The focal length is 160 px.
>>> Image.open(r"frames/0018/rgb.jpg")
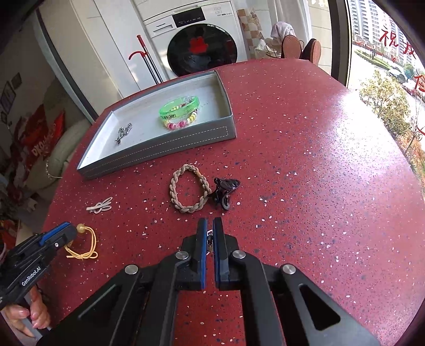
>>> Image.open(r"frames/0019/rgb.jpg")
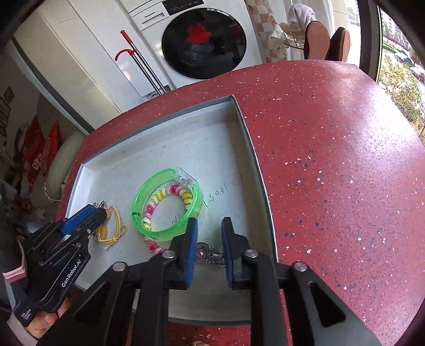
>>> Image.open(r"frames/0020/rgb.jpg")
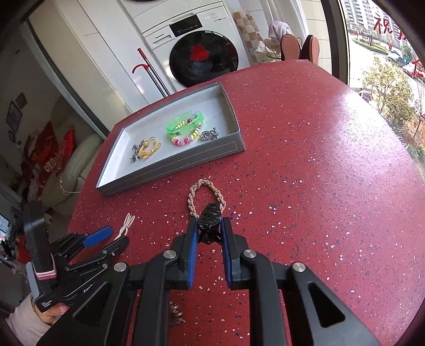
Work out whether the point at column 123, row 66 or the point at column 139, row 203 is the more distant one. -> As for the point at column 123, row 66 and the point at column 139, row 203, the farther away is the point at column 123, row 66.
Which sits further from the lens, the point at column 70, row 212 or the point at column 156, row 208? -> In terms of distance to the camera, between the point at column 156, row 208 and the point at column 70, row 212 the larger belongs to the point at column 70, row 212.
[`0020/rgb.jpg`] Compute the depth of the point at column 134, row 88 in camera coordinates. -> The point at column 134, row 88 is at a depth of 40.3 inches.
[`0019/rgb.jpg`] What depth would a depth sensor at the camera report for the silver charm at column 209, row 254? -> Looking through the camera, the silver charm at column 209, row 254 is about 4.8 inches away.
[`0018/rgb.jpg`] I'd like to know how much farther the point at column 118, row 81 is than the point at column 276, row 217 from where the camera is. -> The distance from the camera to the point at column 118, row 81 exceeds that to the point at column 276, row 217 by 26.5 inches.
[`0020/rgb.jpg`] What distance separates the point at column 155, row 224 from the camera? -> The point at column 155, row 224 lies at roughly 8.6 inches from the camera.
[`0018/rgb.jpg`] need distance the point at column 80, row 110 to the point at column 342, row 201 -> The real-world distance between the point at column 80, row 110 and the point at column 342, row 201 is approximately 56.6 inches.
